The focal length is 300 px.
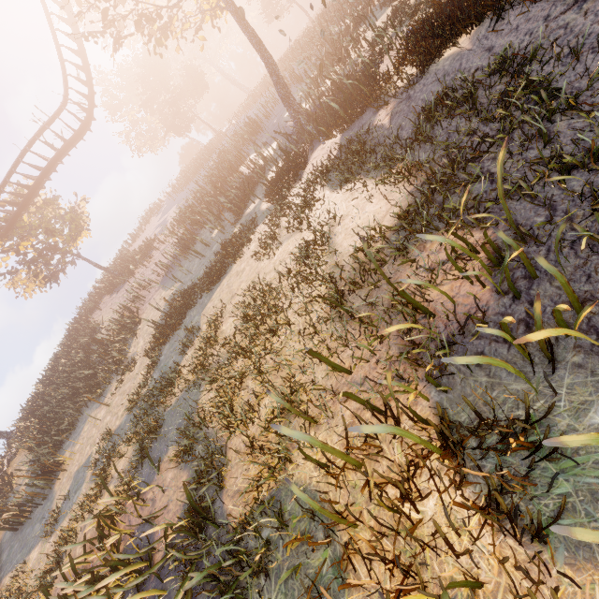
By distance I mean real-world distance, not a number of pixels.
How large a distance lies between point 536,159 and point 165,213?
39124mm

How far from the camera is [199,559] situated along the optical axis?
429cm

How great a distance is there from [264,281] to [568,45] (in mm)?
6642

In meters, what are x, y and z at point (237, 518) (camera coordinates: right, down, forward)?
(-0.82, 2.89, 3.96)

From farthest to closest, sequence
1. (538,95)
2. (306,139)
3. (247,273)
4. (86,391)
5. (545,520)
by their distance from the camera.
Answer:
(86,391) → (306,139) → (247,273) → (538,95) → (545,520)

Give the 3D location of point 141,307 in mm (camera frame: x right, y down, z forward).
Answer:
(-10219, 515, 19406)

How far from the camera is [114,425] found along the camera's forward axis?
38.9 ft

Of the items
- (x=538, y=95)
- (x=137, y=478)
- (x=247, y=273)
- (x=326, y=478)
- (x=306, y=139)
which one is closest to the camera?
(x=326, y=478)

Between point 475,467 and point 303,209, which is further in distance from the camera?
point 303,209

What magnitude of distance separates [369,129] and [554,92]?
5351 mm

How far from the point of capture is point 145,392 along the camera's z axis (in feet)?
36.9

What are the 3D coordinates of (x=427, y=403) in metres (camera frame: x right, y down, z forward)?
(1.31, 1.07, 3.08)

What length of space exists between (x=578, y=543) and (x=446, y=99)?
6963 mm

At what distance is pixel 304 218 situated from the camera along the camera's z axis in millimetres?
8547

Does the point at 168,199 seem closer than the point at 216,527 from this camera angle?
No

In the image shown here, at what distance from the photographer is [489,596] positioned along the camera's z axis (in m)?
2.02

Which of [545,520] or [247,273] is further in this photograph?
[247,273]

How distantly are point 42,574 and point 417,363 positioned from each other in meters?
12.4

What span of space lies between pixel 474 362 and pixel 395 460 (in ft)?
4.12

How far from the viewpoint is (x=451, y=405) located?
2881 mm

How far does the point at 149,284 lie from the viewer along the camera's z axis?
1920cm

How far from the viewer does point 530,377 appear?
8.24 feet

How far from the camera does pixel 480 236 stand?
3568 mm
